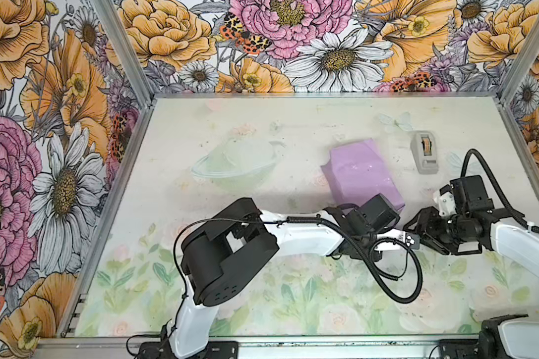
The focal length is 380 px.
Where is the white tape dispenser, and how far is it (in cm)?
(422, 145), 106.1 cm
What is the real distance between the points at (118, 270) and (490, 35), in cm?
118.1
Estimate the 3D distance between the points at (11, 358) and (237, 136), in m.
0.683
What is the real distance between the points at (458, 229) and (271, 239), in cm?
43.3
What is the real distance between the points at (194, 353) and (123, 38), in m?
0.863
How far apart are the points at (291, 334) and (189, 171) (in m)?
0.508
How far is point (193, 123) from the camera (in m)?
1.180
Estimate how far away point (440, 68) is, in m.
1.219
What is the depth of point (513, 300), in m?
0.837
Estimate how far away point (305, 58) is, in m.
1.179
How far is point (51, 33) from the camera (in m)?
0.826
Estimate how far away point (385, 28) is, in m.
1.099
